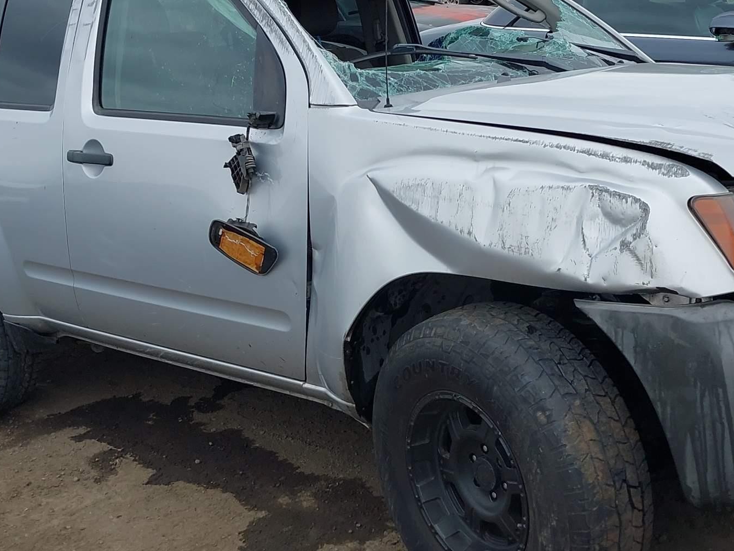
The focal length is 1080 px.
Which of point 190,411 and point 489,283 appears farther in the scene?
point 190,411

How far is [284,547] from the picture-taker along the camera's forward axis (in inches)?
133

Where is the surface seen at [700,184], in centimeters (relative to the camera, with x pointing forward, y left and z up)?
(238, -75, 20)

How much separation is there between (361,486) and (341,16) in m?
1.70

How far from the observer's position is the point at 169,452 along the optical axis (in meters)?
4.16

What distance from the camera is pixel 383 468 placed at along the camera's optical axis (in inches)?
117

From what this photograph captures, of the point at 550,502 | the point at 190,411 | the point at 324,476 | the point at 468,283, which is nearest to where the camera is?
the point at 550,502

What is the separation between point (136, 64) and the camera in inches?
141

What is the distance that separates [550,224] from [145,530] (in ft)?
6.08

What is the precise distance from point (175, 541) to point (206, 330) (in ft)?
2.22

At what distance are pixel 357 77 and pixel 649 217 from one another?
1102 mm

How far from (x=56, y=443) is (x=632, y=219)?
9.19 ft

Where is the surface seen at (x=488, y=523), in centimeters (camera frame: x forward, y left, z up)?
(284, -32, -65)

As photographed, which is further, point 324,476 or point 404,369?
point 324,476

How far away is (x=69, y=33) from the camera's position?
375 cm

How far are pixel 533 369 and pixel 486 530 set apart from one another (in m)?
0.59

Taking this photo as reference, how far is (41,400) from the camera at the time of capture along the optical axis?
482cm

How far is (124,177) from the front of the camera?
11.5ft

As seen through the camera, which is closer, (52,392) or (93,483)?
(93,483)

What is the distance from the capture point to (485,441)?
109 inches

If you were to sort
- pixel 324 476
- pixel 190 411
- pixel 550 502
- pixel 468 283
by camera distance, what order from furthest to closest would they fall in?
pixel 190 411
pixel 324 476
pixel 468 283
pixel 550 502

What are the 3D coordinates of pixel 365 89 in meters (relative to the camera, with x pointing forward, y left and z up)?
(3.09, 0.00, 0.54)

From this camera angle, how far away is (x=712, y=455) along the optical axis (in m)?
2.35
